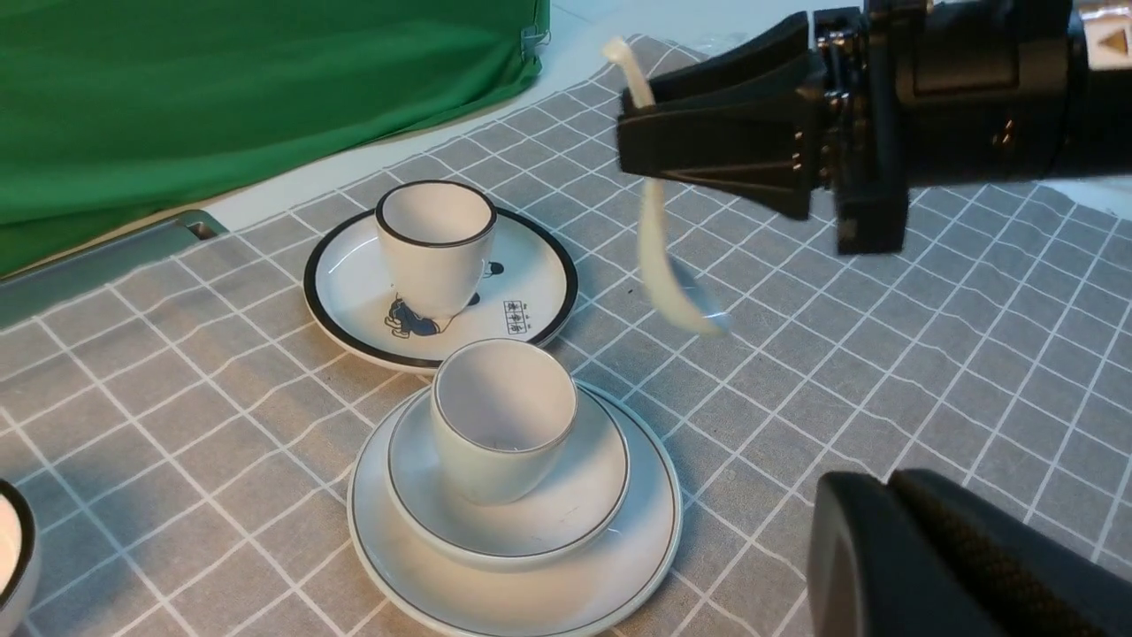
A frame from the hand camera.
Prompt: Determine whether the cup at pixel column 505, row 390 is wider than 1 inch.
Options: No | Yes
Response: Yes

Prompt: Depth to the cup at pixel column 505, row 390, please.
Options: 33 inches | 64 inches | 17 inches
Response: 17 inches

